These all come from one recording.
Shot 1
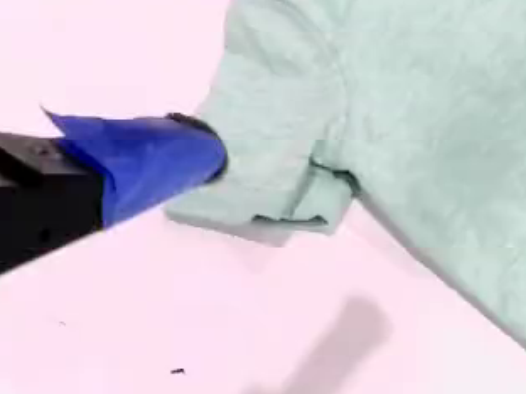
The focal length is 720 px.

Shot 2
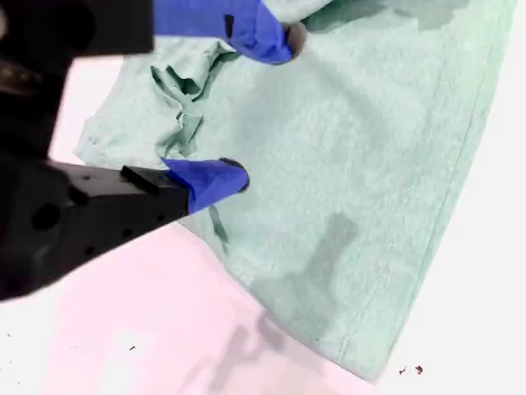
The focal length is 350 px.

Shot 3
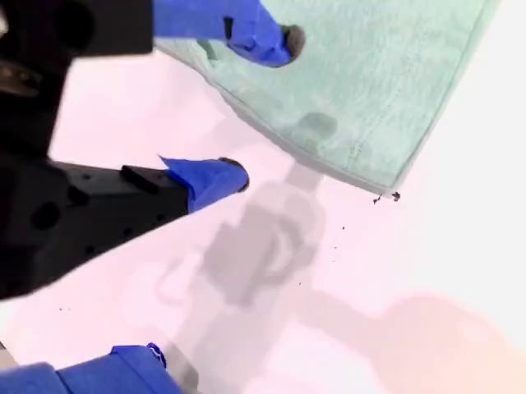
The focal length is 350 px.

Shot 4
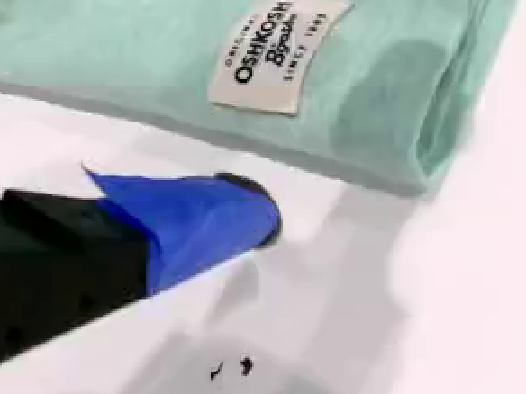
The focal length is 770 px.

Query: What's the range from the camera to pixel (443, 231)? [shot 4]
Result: Its depth is about 14.1 centimetres.
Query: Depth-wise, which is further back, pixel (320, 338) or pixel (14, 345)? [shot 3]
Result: Pixel (14, 345).
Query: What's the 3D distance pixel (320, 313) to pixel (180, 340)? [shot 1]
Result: It comes to 5.0 centimetres.
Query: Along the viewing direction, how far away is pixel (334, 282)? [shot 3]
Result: Approximately 15.4 centimetres.
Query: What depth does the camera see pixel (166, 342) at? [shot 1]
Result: 23.0 centimetres or so.
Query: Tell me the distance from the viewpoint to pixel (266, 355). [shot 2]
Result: Looks like 18.2 centimetres.
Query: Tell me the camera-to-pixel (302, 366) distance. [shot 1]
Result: 20.2 centimetres.
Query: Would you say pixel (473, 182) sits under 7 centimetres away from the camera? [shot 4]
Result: No.
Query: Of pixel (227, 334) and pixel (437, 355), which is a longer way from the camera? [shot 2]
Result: Pixel (227, 334), I'd say.
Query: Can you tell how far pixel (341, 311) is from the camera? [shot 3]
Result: It's roughly 15.2 centimetres from the lens.
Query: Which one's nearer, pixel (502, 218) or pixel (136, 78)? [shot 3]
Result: Pixel (502, 218) is closer.
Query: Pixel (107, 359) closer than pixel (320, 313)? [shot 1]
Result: No.
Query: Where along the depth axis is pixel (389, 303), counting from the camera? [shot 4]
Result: About 14.2 centimetres.
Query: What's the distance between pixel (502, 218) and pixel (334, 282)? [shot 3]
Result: I'd say 7.0 centimetres.
